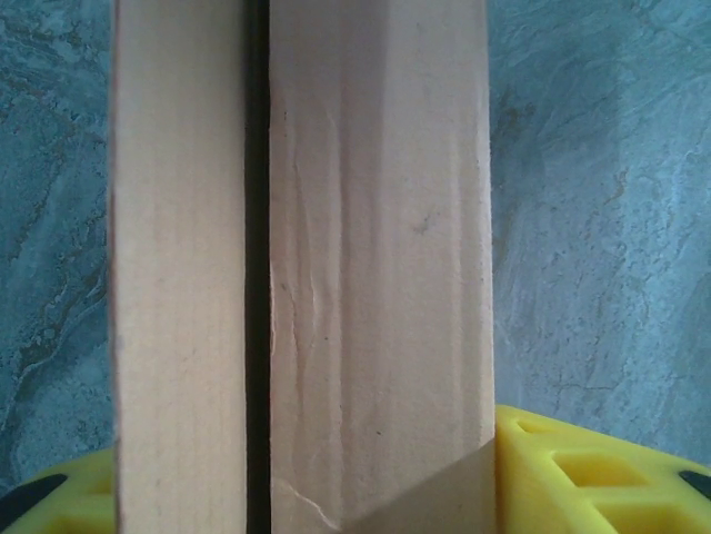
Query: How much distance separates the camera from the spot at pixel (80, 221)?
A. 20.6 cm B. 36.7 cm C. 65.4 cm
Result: A. 20.6 cm
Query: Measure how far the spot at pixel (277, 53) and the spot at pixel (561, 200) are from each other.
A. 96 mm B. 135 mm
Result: B. 135 mm
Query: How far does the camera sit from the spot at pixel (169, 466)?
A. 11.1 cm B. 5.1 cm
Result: B. 5.1 cm
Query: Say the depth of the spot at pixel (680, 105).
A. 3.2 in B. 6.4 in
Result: B. 6.4 in
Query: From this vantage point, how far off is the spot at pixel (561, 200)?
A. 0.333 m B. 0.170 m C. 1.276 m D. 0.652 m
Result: B. 0.170 m
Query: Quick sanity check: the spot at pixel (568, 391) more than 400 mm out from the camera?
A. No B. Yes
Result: A. No
